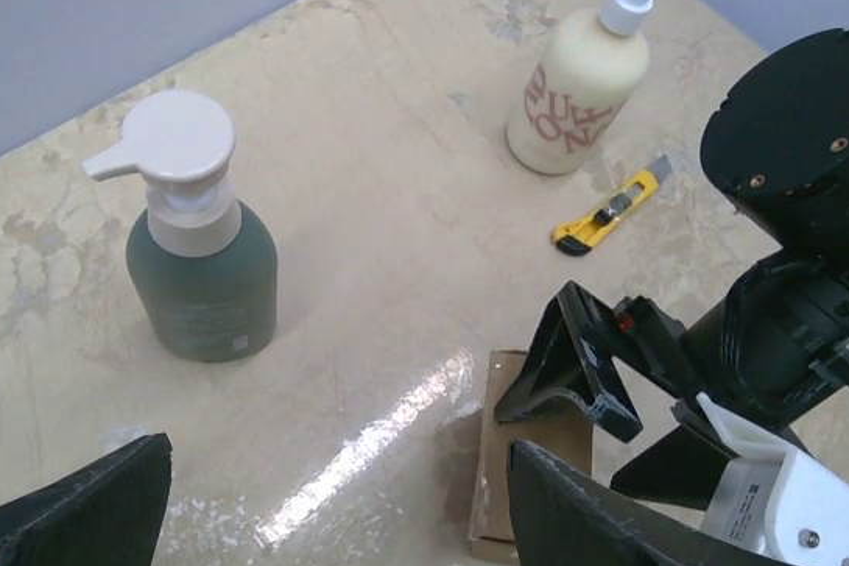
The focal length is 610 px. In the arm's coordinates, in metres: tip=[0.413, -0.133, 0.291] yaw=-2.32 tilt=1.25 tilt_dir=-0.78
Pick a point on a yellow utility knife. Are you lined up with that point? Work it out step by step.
Yellow utility knife: pixel (575, 237)
Where the gripper would land, going straight down: (309, 554)
Error right in the image ~ 0.214 m
Error up in the image ~ 0.255 m
Image right, in the arm's axes = (cos(yaw), sin(yaw)) = (cos(-2.32), sin(-2.32)) = (-0.681, -0.732)
Image up, in the arm's axes = (-sin(yaw), cos(yaw)) = (0.732, -0.681)
Move = error right * image right + error up * image up = 0.214 * (-0.681, -0.732) + 0.255 * (0.732, -0.681) = (0.041, -0.330) m
Target = tip + move = (0.413, -0.133) + (0.041, -0.330) = (0.454, -0.463) m
Length of the move = sqrt(0.041**2 + (-0.330)**2) = 0.333 m
Lined up (within 0.02 m)? 0.333 >= 0.02, so no
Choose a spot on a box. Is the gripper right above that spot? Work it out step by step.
Box: pixel (566, 435)
Where the gripper would land, going straight down: (309, 554)
Error right in the image ~ 0.136 m
Error up in the image ~ 0.053 m
Image right, in the arm's axes = (cos(yaw), sin(yaw)) = (cos(-2.32), sin(-2.32)) = (-0.681, -0.732)
Image up, in the arm's axes = (-sin(yaw), cos(yaw)) = (0.732, -0.681)
Move = error right * image right + error up * image up = 0.136 * (-0.681, -0.732) + 0.053 * (0.732, -0.681) = (-0.054, -0.136) m
Target = tip + move = (0.413, -0.133) + (-0.054, -0.136) = (0.359, -0.269) m
Length of the move = sqrt((-0.054)**2 + (-0.136)**2) = 0.146 m
Lined up (within 0.02 m)? 0.146 >= 0.02, so no
